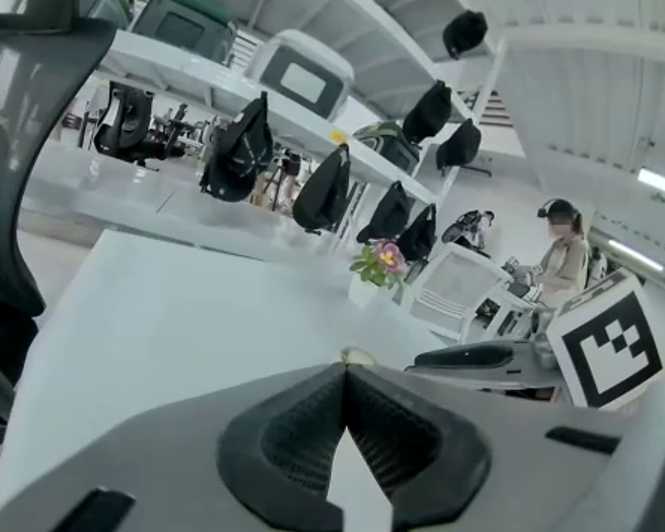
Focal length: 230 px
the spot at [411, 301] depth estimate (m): 1.17
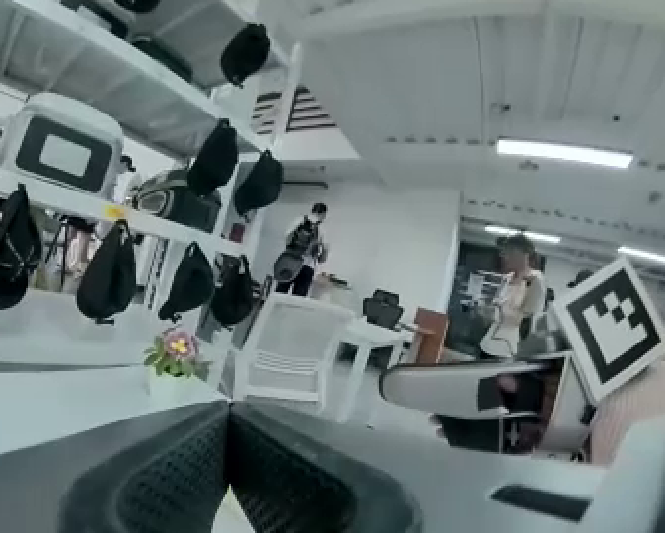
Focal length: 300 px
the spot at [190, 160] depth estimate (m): 1.37
